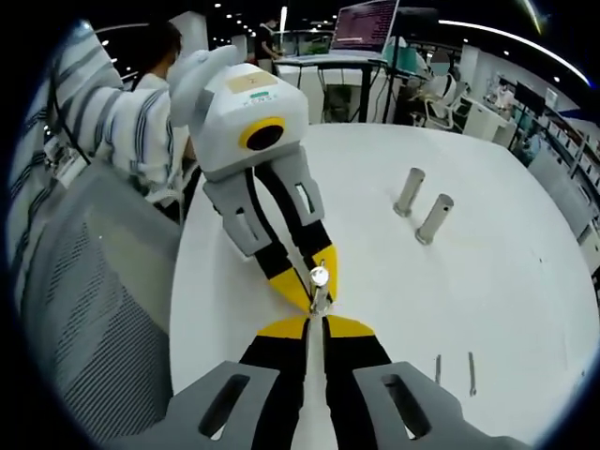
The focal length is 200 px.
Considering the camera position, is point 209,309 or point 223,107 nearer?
point 223,107

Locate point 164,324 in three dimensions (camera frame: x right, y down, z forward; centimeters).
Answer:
(-16.5, 10.9, 16.2)

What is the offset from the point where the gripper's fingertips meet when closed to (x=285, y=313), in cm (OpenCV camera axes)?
(-2.6, 1.5, 4.4)

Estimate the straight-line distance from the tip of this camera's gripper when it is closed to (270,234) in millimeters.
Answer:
68

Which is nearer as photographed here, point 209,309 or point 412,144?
point 209,309

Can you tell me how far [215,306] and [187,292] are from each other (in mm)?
39

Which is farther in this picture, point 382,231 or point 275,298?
point 382,231

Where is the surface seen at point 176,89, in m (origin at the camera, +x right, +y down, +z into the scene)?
(-0.073, -0.077, 0.070)

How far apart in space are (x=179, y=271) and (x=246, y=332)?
111 millimetres

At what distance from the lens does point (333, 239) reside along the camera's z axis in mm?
221

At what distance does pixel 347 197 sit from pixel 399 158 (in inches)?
6.67

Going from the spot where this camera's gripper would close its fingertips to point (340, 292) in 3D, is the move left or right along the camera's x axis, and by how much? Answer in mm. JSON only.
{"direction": "right", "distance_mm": 26}

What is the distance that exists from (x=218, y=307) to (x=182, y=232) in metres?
0.133

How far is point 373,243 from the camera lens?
0.711 feet

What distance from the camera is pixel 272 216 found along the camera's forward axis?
0.244 meters

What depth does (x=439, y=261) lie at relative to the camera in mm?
198

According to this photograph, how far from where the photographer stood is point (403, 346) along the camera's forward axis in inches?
5.63

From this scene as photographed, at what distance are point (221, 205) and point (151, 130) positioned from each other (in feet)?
0.388

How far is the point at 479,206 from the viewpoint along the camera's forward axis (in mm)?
259

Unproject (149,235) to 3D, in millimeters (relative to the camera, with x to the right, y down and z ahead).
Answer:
(-195, 8, 185)

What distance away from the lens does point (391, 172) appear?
0.305m

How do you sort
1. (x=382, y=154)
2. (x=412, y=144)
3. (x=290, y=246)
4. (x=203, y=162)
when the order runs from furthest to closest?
(x=412, y=144) > (x=382, y=154) > (x=290, y=246) > (x=203, y=162)

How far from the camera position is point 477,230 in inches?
8.88

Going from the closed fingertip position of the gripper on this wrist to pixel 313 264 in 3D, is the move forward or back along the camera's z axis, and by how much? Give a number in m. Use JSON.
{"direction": "forward", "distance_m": 0.028}

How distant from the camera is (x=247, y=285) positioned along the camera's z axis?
0.186 metres

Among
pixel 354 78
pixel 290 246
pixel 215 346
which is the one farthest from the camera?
pixel 354 78

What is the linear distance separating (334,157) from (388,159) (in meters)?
0.103
